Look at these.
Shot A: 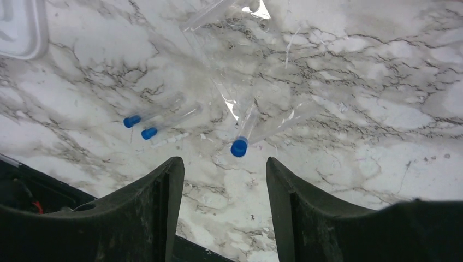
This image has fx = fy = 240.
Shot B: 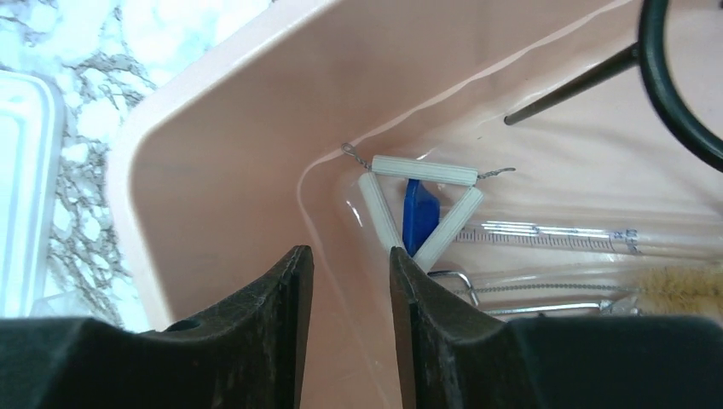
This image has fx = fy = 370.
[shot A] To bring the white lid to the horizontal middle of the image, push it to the right.
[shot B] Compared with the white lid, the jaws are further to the right in the image.
